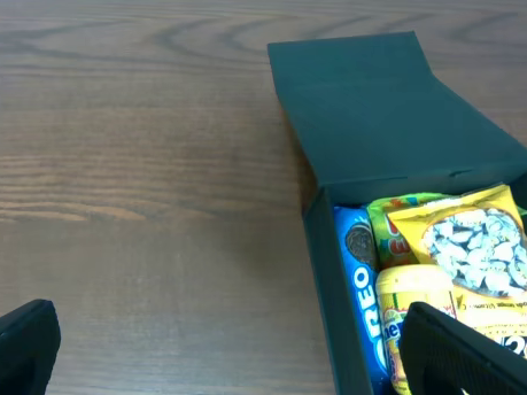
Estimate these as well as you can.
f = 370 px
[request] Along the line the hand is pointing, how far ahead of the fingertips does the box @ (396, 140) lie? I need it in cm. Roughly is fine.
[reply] 28
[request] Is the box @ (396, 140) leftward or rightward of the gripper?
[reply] right
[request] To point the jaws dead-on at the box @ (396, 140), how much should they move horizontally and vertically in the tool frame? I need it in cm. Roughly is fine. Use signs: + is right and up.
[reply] [17, -5]
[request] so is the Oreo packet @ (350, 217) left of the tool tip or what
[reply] no
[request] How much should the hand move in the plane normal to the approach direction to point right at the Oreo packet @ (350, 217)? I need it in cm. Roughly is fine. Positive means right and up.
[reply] [12, -10]
